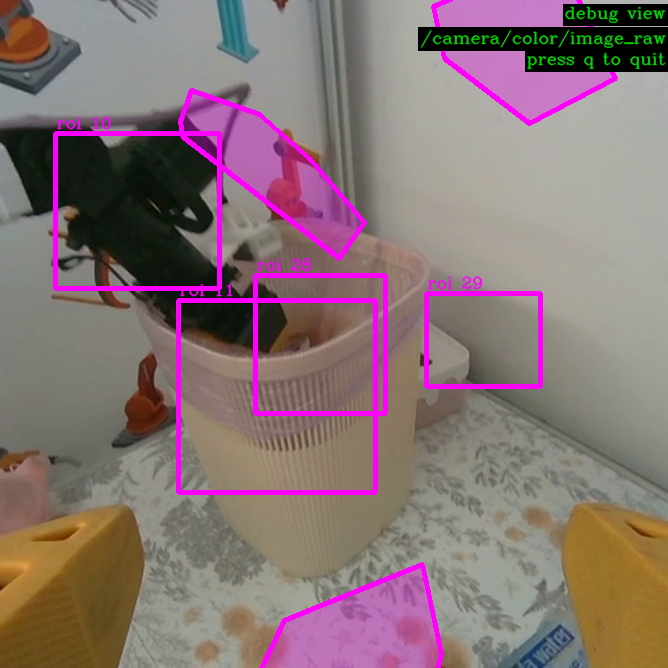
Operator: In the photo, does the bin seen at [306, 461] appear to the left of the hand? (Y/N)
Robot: Y
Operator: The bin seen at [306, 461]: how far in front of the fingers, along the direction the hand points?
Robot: 310 mm
